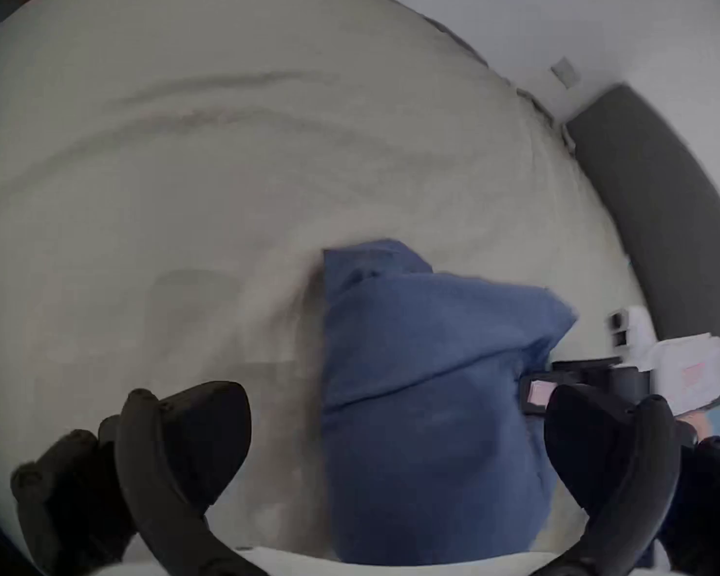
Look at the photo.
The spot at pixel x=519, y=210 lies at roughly 12.6 inches from the camera.
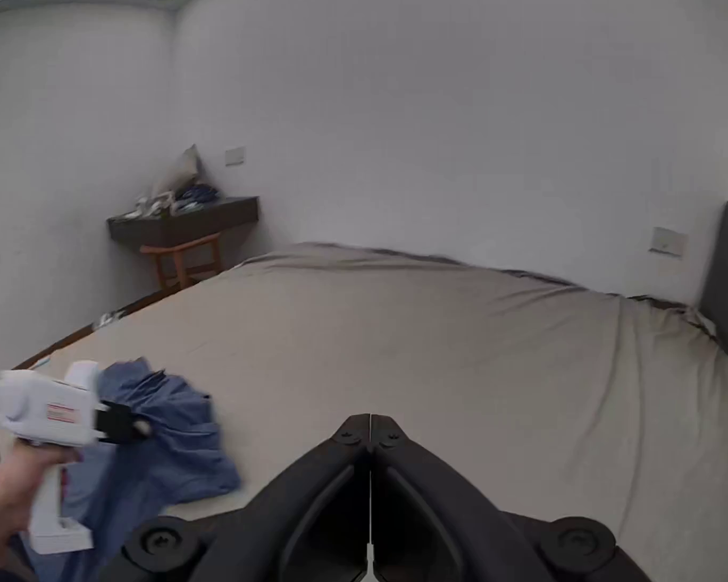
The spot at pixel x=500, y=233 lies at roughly 43.9 inches from the camera.
